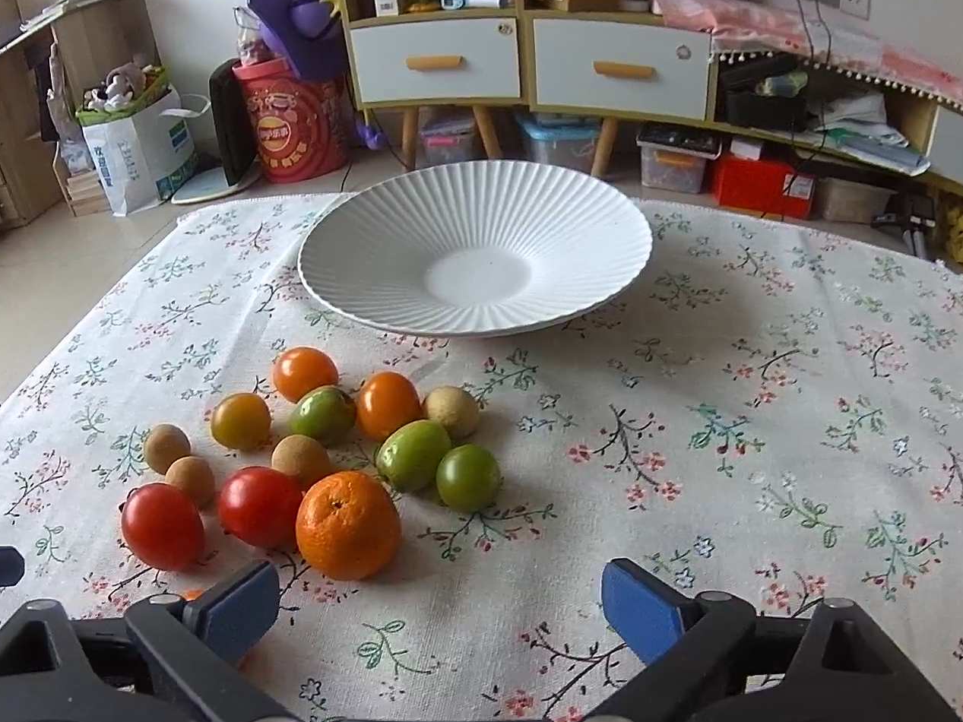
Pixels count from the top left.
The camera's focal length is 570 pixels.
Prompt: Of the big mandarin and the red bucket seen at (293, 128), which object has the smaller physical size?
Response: the big mandarin

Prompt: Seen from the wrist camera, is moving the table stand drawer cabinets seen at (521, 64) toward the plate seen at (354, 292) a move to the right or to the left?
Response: left

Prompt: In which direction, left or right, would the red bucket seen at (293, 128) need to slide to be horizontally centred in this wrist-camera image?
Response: right

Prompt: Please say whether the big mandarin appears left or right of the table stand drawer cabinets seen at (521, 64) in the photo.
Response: left

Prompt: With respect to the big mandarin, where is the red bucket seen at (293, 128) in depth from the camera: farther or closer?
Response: farther

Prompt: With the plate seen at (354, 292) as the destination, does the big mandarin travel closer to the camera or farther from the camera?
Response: farther

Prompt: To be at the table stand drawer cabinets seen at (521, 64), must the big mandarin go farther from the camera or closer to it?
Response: farther

